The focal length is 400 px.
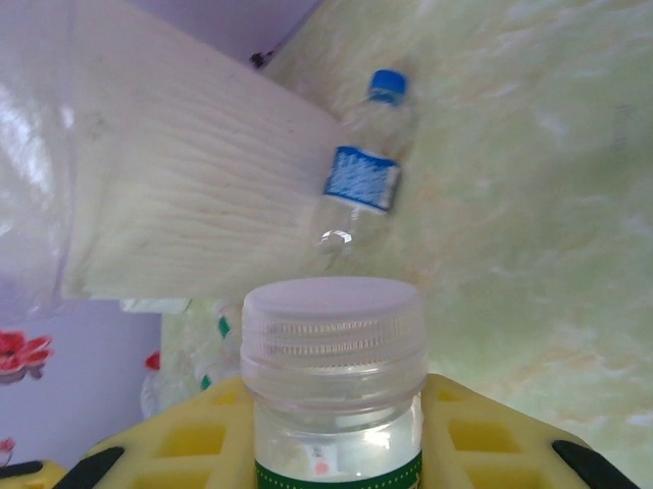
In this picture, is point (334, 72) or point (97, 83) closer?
point (97, 83)

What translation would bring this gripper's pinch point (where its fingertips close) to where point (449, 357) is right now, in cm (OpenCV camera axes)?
(8.5, 4.5, 19.5)

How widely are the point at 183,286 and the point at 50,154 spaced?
147 mm

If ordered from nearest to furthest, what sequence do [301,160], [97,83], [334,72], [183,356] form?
[97,83]
[301,160]
[334,72]
[183,356]

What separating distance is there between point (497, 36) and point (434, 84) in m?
0.058

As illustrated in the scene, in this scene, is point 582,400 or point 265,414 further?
point 582,400

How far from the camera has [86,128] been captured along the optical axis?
21.6 cm

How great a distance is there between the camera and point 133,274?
11.37 inches

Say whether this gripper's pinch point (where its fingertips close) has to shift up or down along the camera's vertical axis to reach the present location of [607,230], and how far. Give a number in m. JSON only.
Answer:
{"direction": "up", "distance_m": 0.045}

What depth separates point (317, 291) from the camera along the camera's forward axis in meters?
0.081

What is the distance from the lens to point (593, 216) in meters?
0.230

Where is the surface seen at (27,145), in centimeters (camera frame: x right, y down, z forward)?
(-15.5, -5.1, 20.2)

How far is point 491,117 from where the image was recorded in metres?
0.287

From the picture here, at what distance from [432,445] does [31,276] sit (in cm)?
27.0

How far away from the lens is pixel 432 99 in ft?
1.086

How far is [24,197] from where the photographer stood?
0.707 feet

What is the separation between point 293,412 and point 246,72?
1.022 feet

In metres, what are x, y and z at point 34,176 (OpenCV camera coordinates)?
(-0.159, -0.037, 0.211)

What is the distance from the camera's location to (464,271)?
0.942ft

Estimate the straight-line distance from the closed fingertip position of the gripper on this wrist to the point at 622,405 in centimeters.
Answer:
19.8

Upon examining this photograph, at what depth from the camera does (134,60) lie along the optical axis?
0.241 metres

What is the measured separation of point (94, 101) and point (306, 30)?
1.152 feet

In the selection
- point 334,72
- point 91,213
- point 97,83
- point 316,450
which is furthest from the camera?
point 334,72

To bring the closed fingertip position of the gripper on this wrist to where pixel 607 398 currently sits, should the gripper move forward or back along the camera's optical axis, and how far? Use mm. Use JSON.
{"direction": "forward", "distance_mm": 120}

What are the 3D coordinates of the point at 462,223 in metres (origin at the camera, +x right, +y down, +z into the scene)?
(0.099, -0.016, 0.294)

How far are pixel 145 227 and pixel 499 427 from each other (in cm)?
25.9

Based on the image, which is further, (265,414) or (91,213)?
(91,213)
